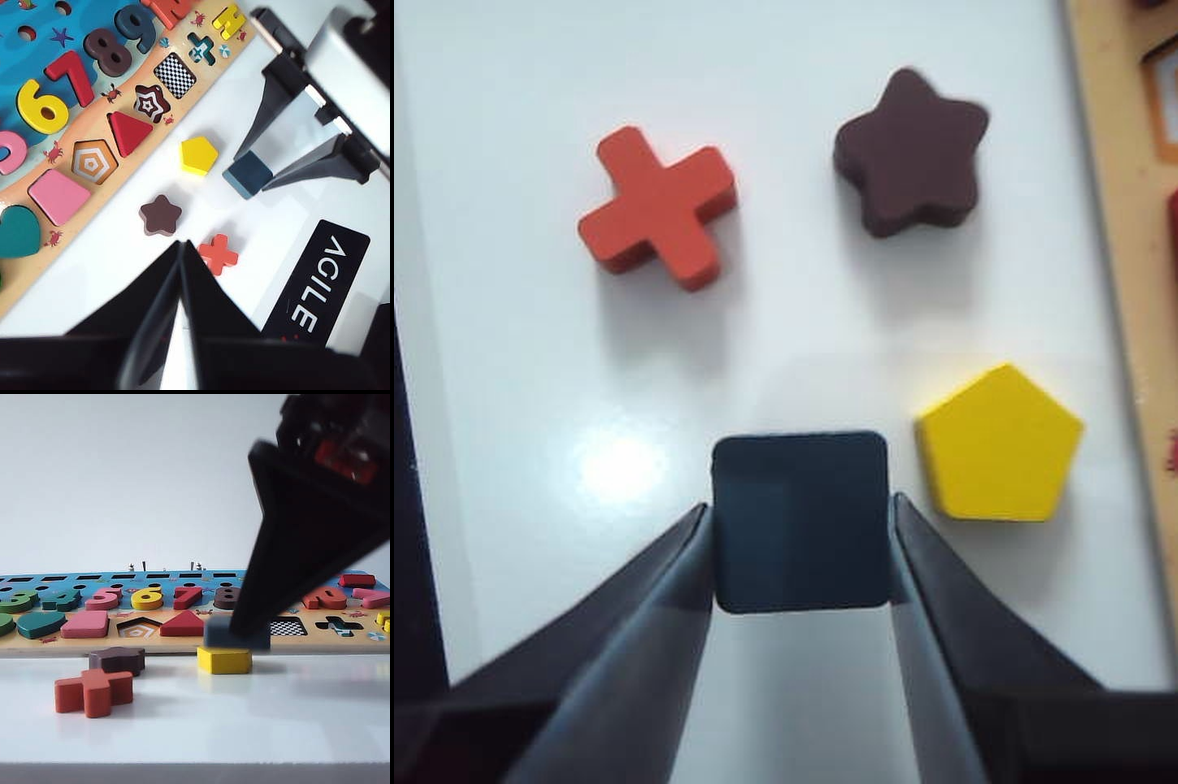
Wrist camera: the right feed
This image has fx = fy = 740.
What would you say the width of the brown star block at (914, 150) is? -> approximately 3.0 centimeters
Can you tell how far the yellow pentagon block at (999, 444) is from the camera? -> approximately 15.8 centimeters
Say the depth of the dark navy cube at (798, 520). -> approximately 13.2 centimeters
